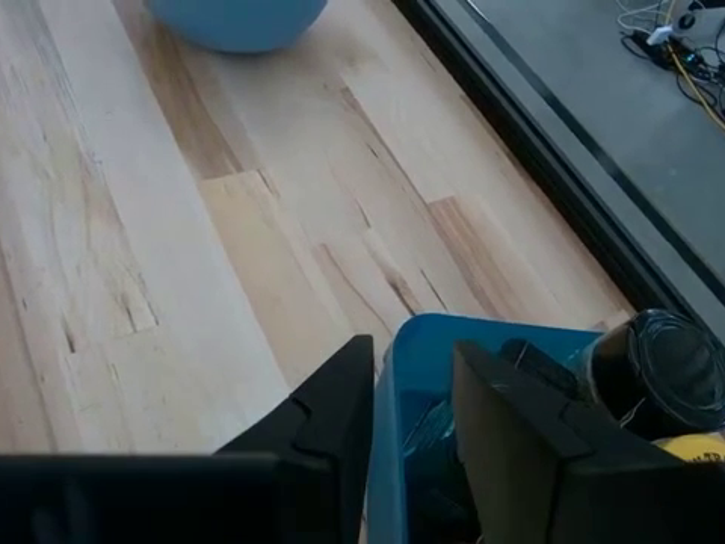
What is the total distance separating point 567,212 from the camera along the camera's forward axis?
347 millimetres

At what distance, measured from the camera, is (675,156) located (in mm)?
2078

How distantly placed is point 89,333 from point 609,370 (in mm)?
222

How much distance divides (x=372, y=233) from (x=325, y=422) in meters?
0.238

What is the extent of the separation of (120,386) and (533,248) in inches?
10.11

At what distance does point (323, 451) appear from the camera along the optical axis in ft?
0.193

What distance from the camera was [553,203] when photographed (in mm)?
354

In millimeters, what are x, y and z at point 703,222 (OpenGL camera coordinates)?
(1325, 191, -1881)

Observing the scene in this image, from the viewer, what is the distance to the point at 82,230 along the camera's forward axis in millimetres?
254

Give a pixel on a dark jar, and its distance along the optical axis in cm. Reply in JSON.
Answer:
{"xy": [663, 370], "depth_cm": 16.2}

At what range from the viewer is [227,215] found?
281 mm

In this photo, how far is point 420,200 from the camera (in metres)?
0.325

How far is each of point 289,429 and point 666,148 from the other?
2.488 metres

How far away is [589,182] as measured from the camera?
35.1 centimetres

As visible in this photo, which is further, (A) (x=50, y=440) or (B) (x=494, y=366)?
(A) (x=50, y=440)

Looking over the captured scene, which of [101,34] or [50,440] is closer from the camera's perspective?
[50,440]

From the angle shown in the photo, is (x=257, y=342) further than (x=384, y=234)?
No

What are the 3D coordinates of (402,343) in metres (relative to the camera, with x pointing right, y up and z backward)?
(0.016, -0.029, -0.198)
